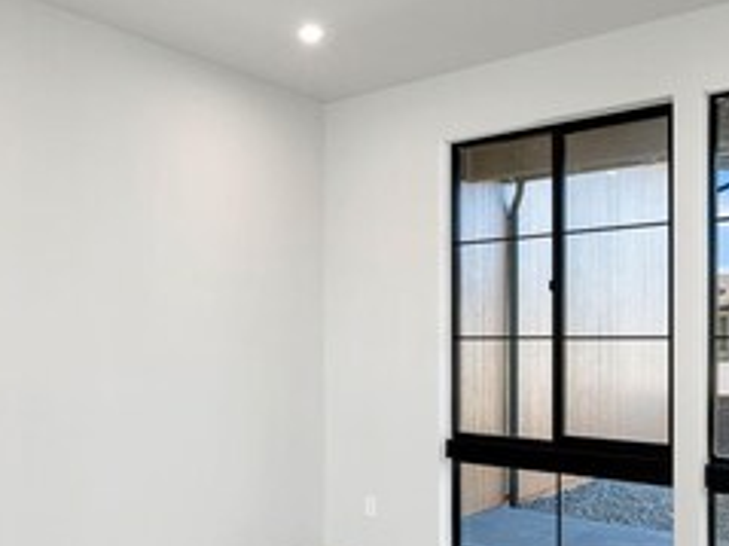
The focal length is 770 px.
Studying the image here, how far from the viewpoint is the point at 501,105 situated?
14.9 feet

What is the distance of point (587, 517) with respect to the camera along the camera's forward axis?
5541mm

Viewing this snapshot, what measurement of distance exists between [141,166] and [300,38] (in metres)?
1.07

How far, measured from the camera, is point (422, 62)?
458cm

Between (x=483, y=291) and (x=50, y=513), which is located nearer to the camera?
(x=50, y=513)

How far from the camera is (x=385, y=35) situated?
13.6 feet

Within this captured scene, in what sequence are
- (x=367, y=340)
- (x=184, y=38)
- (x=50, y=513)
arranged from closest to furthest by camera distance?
(x=50, y=513)
(x=184, y=38)
(x=367, y=340)

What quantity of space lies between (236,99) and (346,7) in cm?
109

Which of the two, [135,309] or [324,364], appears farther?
[324,364]

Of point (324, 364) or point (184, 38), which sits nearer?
point (184, 38)

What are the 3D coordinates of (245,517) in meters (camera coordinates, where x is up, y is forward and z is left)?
(-1.46, 4.46, 0.72)

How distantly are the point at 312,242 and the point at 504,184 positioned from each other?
4.19 ft

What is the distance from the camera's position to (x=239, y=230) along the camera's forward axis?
15.0ft

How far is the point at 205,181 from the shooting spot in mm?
4380

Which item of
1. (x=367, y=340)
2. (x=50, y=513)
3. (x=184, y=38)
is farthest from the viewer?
(x=367, y=340)

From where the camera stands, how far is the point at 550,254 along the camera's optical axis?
4514 mm

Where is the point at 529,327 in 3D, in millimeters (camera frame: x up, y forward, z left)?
(-340, 4591, -943)

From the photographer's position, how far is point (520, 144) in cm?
467

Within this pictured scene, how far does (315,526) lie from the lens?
4.98 m

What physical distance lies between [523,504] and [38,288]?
3.53 m

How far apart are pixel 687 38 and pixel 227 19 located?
7.32ft

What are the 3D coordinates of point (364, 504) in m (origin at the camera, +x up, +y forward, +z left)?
(-1.50, 4.86, 0.02)

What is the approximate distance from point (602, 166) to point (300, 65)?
179cm
